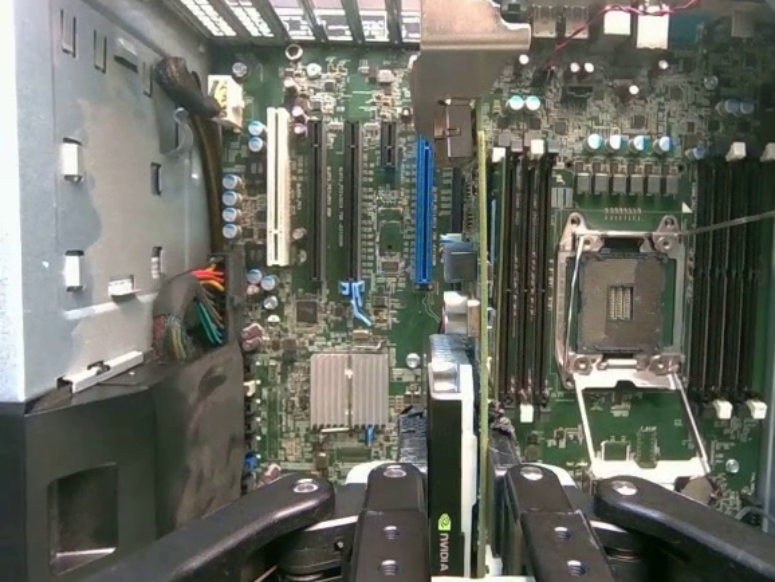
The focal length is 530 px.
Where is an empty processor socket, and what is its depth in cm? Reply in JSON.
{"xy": [622, 299], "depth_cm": 30.9}
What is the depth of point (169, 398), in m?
0.203
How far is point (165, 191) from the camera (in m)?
0.251
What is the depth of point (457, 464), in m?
0.121
